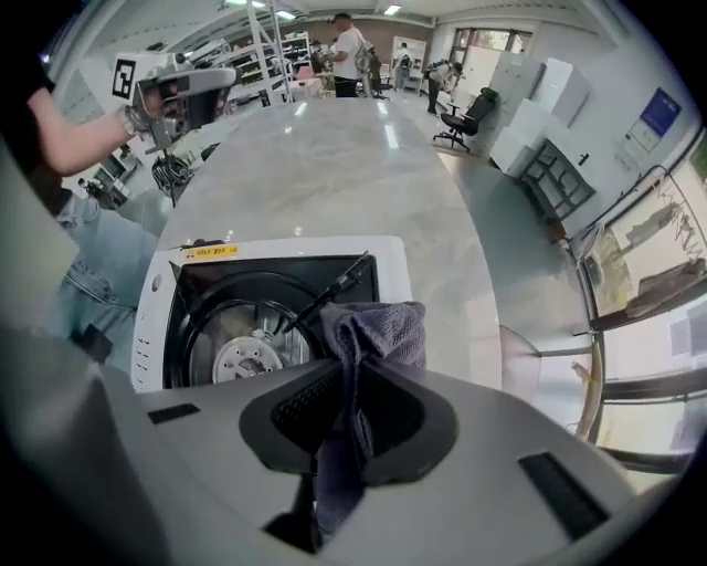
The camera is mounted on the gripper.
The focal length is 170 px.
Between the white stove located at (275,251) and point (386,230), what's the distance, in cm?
17.3 centimetres
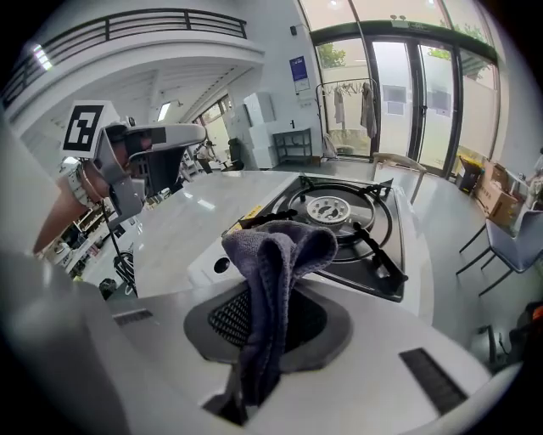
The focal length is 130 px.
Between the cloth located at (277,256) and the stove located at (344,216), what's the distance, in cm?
13.0 centimetres
